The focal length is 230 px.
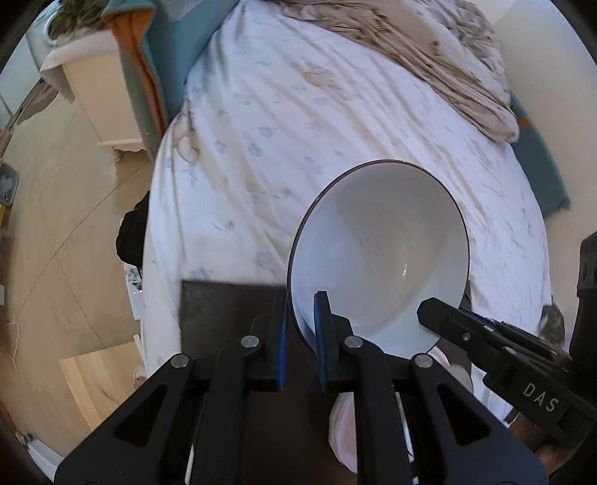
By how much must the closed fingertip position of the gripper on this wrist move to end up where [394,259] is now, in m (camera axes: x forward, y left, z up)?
(0.016, -0.064, 0.022)

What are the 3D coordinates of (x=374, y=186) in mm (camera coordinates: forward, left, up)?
(126, -43, 31)

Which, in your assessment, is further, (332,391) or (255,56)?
(255,56)

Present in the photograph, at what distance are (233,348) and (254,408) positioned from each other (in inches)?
8.05

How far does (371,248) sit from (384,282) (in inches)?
1.02

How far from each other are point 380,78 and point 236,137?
1.571 feet

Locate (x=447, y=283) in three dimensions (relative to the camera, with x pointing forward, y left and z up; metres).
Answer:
(0.125, -0.096, -0.029)

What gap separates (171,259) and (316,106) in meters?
0.331

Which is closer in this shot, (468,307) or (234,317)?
(234,317)

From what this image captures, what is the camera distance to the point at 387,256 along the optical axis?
0.482 feet

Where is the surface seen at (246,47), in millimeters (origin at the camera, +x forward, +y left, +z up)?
(356, 116, 413)

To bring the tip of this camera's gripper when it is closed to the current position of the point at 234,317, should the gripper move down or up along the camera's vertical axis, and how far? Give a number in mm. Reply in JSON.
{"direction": "down", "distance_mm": 50}

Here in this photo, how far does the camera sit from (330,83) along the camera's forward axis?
15.47 inches

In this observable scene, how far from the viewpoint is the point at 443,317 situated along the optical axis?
0.107 m

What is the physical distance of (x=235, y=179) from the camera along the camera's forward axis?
275 millimetres

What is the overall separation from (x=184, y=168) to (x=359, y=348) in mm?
275

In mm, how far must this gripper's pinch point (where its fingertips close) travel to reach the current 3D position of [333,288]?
23

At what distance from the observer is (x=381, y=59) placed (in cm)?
55.6

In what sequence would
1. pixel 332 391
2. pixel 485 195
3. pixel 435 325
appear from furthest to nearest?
pixel 485 195
pixel 435 325
pixel 332 391

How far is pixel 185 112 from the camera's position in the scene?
0.261m

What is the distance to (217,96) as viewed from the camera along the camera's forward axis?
28.7 cm

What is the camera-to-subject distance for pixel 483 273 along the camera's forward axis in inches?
14.52

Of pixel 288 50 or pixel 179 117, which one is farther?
pixel 288 50

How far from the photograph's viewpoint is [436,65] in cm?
55.0

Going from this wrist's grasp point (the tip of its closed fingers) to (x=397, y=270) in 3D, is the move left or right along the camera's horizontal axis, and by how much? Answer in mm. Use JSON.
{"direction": "right", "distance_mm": 67}

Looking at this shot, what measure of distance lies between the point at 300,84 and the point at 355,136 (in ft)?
0.481

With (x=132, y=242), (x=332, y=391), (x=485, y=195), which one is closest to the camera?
(x=332, y=391)
